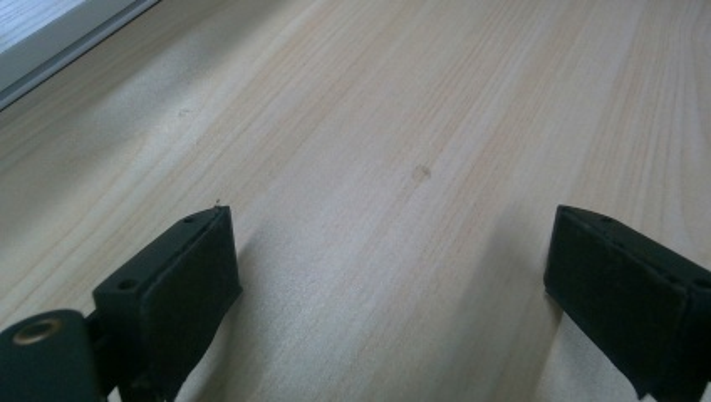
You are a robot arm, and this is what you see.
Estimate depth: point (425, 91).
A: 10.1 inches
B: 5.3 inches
B
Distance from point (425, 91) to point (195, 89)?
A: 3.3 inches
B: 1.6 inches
A
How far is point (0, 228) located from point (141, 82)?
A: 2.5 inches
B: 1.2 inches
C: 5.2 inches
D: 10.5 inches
A
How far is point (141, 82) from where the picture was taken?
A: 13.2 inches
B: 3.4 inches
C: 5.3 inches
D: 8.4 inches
C
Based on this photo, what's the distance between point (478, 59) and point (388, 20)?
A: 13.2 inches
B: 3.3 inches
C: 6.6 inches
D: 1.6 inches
D
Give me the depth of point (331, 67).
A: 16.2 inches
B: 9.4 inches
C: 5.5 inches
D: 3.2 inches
C
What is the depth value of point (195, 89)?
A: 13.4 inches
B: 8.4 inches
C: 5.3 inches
C
